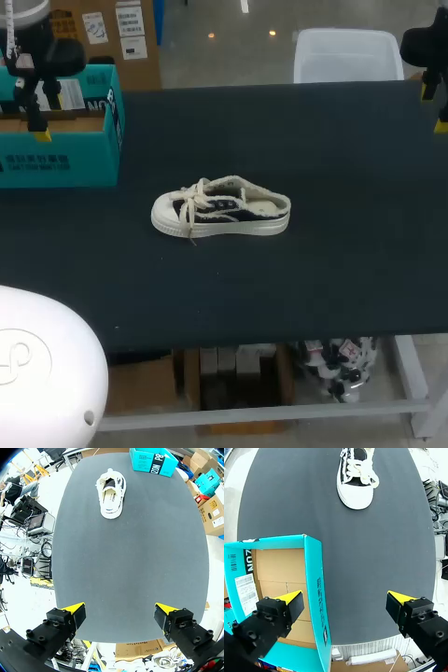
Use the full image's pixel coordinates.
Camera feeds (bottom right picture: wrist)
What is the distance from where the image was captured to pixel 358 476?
22.8cm

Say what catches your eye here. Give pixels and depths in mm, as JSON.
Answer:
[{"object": "teal shoebox", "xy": [315, 588], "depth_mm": 218}, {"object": "shoe", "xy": [357, 473], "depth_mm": 224}]

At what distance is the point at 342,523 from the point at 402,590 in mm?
268

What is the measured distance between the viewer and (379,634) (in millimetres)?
332

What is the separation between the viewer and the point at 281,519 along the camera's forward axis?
314mm

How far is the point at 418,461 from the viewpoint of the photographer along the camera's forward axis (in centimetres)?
91.1

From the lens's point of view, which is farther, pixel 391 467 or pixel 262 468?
pixel 262 468

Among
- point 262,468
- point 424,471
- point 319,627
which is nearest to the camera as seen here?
point 319,627

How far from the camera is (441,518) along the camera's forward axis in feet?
2.657

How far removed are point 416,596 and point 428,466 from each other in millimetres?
1904

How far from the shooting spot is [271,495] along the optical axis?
1.015ft

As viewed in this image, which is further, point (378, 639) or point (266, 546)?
point (378, 639)

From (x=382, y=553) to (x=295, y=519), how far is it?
26.1 centimetres

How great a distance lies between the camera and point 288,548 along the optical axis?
286mm

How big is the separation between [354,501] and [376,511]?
74 millimetres

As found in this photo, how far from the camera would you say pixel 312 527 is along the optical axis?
1.022ft

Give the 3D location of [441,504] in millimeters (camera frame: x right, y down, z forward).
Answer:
(1029, -534, 720)

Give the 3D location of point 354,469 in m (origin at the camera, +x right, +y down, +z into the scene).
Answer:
(0.039, -0.212, 0.219)
